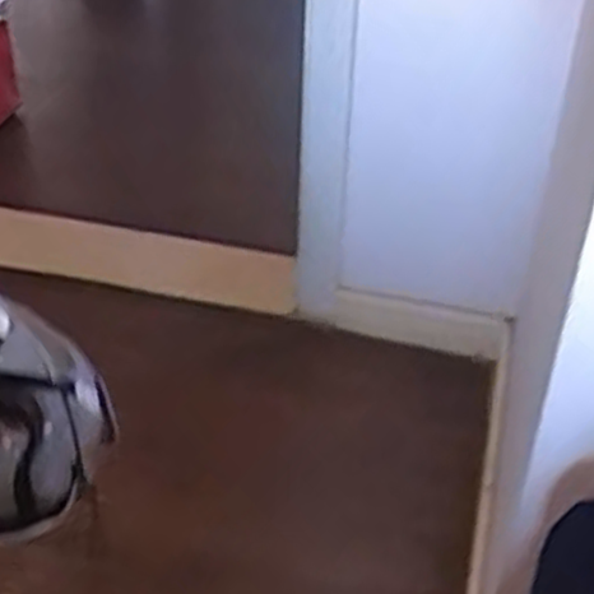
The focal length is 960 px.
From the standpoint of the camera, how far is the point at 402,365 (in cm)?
141.5

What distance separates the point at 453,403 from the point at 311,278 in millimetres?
278

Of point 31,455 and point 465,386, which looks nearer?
point 31,455

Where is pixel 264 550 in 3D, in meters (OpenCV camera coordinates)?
(-0.039, 0.306, 1.168)

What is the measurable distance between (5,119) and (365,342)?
0.91 m

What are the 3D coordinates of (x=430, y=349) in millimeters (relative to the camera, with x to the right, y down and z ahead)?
(197, 78, 1414)

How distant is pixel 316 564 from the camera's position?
1.17 metres

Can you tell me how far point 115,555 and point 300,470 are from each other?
0.893 feet

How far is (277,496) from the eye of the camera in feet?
4.09

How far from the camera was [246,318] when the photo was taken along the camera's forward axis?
1.58 metres

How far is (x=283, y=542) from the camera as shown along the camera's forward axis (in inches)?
46.72

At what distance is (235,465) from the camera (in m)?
1.27

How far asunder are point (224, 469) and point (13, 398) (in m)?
0.59

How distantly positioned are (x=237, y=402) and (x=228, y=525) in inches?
9.64

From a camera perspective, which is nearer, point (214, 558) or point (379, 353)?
point (214, 558)

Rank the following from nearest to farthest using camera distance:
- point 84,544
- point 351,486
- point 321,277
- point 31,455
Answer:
point 31,455, point 84,544, point 351,486, point 321,277

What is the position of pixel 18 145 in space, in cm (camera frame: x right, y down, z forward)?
(-55.6, -30.2, 191.8)

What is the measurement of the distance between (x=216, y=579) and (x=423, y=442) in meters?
0.36

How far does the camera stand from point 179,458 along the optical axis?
126.3cm

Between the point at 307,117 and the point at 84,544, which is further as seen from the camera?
the point at 307,117

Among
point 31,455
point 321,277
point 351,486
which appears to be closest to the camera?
point 31,455

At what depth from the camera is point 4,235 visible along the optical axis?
1.65 m

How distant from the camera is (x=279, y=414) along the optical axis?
1356mm
